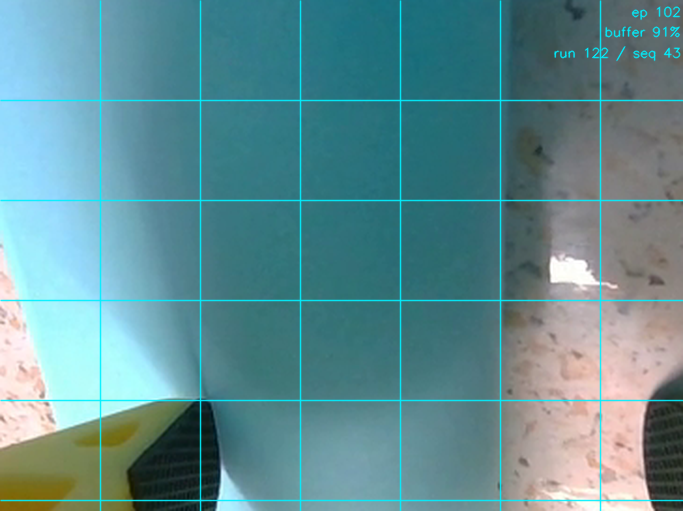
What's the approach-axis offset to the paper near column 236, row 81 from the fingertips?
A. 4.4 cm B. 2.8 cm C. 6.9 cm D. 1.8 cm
D
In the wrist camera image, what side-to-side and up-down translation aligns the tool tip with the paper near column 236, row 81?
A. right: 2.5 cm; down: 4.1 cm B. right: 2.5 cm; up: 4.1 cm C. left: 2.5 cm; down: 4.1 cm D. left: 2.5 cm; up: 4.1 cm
D
